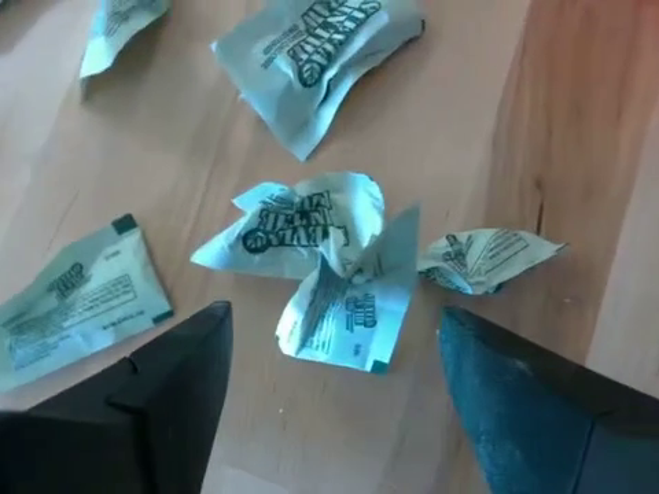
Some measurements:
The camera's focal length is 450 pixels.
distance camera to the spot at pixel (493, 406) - 8.7 centimetres.
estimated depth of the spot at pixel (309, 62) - 13.3 centimetres.
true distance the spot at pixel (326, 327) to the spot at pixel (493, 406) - 4.6 centimetres.
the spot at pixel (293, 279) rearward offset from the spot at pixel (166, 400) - 6.3 centimetres.
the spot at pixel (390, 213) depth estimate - 13.5 centimetres.
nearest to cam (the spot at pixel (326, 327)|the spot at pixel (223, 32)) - The spot at pixel (326, 327).
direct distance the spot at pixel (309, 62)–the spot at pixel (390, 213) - 5.1 centimetres.
